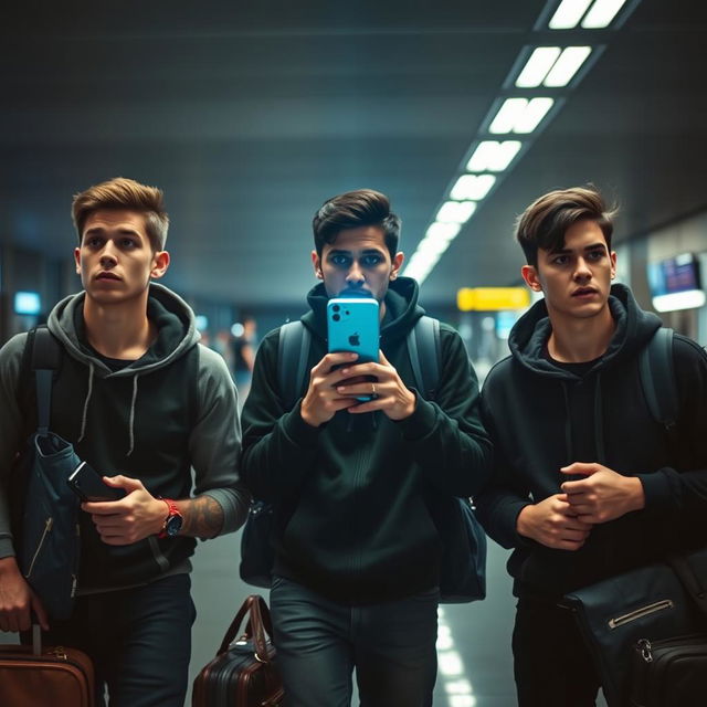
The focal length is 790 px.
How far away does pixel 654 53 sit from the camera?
584 cm

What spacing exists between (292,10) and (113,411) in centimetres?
350

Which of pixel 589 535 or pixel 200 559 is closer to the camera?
pixel 589 535

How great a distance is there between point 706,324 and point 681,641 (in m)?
12.8

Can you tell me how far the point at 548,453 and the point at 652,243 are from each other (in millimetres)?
14563

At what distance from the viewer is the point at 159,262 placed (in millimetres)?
2631

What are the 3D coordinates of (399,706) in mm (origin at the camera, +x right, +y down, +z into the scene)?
(134, 1029, 2293)

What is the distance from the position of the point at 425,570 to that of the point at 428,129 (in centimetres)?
621

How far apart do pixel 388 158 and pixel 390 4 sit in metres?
4.09

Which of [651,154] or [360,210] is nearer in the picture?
[360,210]

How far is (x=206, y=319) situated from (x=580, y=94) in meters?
31.3

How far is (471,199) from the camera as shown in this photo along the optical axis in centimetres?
1173

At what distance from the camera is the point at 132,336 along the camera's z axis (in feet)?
8.38

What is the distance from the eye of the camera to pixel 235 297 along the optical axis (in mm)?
31812

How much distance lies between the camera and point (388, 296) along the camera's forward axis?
259 cm

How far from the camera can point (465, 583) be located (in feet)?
7.98

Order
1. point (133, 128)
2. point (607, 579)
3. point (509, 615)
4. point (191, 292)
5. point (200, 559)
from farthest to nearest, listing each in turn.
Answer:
1. point (191, 292)
2. point (133, 128)
3. point (200, 559)
4. point (509, 615)
5. point (607, 579)

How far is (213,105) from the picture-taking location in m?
6.91

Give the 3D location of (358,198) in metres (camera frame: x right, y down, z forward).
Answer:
(0.02, -0.48, 2.44)

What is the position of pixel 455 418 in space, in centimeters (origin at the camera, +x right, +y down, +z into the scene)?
(31, 20, 239)

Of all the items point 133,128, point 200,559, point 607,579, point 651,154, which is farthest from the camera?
point 651,154

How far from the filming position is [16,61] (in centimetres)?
572

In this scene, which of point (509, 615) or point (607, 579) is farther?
point (509, 615)
